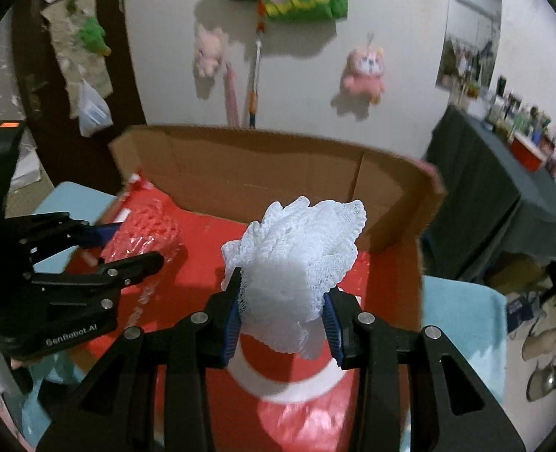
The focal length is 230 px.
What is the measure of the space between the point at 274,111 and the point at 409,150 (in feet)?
2.413

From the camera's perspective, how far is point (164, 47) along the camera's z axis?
2.933 ft

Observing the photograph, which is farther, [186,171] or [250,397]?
[186,171]

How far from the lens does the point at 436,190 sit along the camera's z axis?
15.5 cm

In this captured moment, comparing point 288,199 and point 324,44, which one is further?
point 324,44

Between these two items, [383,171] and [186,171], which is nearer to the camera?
[383,171]

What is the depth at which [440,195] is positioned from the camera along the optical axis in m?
0.151

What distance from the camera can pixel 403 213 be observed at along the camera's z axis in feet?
0.692

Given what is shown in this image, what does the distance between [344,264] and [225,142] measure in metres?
0.173

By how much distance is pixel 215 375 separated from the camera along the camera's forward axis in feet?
0.595

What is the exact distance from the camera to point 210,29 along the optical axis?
2.576 ft

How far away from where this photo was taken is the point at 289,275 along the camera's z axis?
96 millimetres

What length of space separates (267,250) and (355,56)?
3.211 ft

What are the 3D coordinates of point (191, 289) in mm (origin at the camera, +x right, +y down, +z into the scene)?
(-99, 74, 242)

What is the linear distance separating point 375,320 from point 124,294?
0.918 feet

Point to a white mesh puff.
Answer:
(297, 272)

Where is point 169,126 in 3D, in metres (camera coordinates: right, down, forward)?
(-0.121, -0.109, 0.217)

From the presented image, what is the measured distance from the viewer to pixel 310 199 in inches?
9.42
